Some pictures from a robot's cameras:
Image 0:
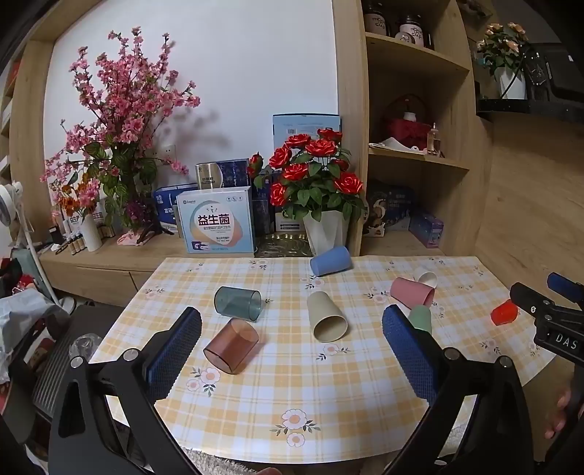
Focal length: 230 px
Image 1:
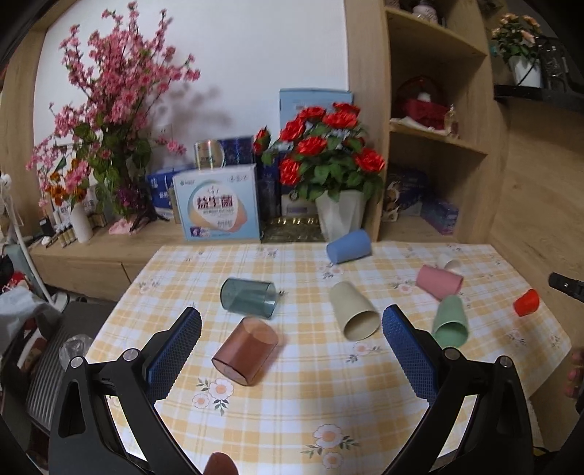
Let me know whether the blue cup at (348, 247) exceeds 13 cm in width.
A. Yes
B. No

B.

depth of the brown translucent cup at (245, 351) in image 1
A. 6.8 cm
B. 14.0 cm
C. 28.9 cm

C.

